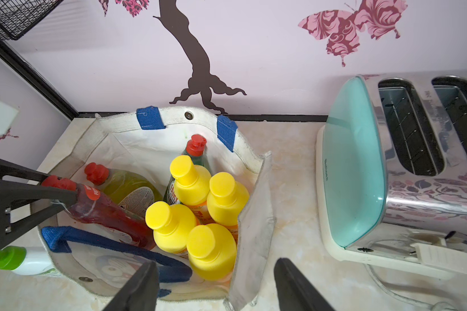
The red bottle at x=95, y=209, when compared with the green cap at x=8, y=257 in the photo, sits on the right.
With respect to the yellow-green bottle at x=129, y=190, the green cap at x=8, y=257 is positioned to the left in the frame.
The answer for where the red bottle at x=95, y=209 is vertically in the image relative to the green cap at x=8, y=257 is up.
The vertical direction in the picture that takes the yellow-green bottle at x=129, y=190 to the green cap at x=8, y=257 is down.
